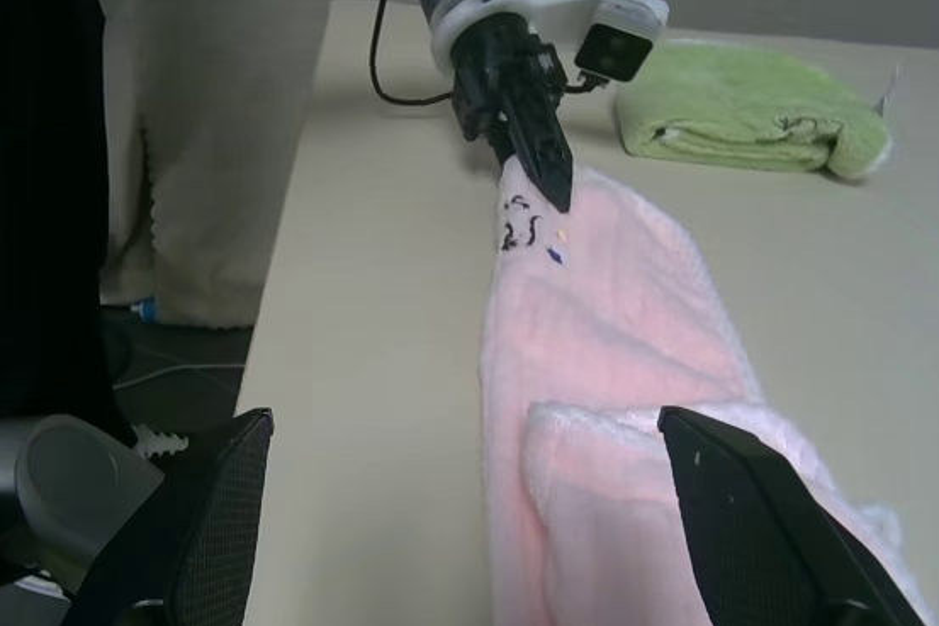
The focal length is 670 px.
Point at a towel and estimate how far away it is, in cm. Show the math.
Location: (705, 102)
Opposite edges: (619, 92), (884, 122)
Apparent span = √((884 − 619)² + (122 − 92)²) = 267 px
Actual span ≈ 17.3 cm
Distance = focal length × actual span ÷ apparent span = 670 × 17.3 ÷ 267 = 43.4 cm
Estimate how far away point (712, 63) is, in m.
0.494
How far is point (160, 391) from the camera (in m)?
1.398
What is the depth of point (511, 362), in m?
0.291
